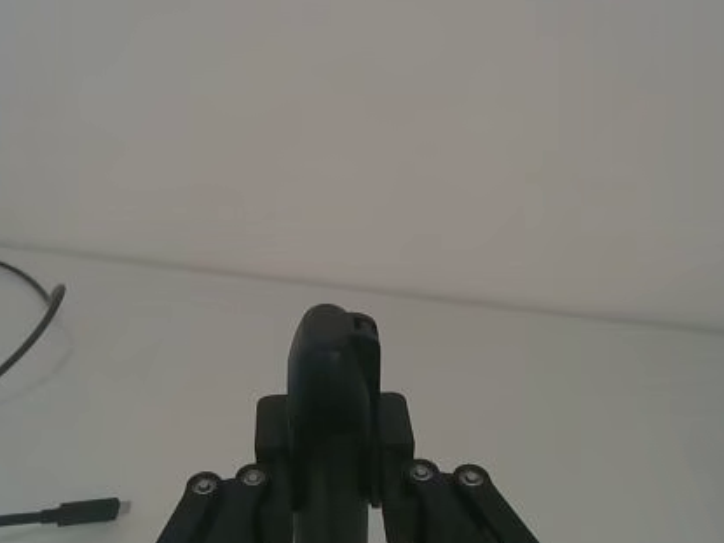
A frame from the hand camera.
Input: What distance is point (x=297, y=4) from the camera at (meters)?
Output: It's roughly 0.483m from the lens.
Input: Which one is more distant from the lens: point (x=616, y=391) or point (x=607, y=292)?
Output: The more distant is point (x=607, y=292).
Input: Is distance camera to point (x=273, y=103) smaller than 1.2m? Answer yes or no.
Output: yes
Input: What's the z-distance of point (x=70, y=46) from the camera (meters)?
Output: It's 0.523m away.
